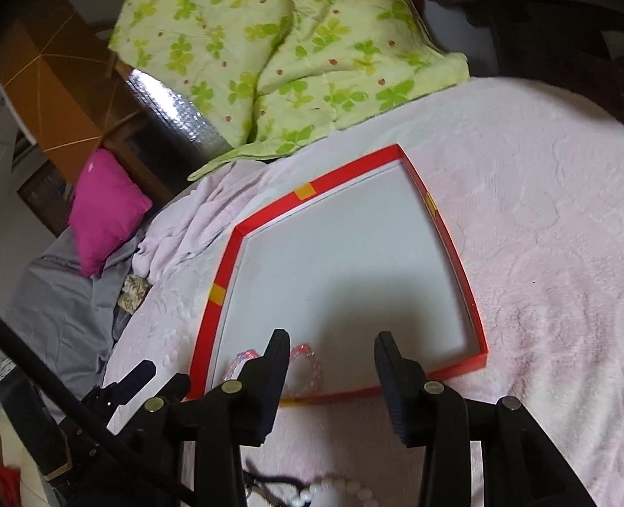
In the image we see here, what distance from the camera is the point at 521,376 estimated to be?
11.1 centimetres

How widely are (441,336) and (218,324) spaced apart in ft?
0.80

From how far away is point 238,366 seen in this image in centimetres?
24.2

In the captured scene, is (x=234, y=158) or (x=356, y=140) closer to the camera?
(x=356, y=140)

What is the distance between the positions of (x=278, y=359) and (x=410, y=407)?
0.175ft

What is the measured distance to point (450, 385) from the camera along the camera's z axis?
13.6 cm

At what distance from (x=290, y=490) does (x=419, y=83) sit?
2.103ft

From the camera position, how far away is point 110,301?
1.965 feet

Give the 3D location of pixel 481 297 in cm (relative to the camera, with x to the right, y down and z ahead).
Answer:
(12.2, 3.1, 16.3)

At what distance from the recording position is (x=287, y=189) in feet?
1.51

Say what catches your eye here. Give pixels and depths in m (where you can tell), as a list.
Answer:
- white bead bracelet (337, 502)
- shallow red-rimmed box (411, 265): 0.209 m

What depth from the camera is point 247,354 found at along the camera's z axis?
9.44 inches

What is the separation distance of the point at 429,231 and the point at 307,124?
1.626 feet

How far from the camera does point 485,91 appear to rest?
1.103ft

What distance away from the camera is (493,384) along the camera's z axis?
121mm

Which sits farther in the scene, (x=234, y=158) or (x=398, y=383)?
(x=234, y=158)

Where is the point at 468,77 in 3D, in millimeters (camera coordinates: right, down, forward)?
(316, -375, 396)

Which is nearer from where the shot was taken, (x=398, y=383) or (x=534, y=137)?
(x=398, y=383)
